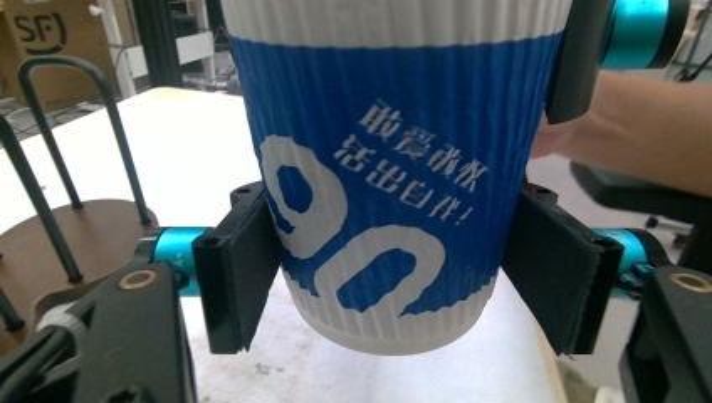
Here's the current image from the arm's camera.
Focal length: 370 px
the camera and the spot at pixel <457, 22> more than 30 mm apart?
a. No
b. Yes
b
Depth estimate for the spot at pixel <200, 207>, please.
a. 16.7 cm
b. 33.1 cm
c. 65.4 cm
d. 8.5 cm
b
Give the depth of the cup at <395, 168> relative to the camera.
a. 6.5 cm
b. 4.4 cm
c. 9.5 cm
a
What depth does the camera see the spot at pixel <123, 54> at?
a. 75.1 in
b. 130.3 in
a
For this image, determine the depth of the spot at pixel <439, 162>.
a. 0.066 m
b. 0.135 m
a
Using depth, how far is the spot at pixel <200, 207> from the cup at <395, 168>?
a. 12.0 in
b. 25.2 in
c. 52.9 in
a
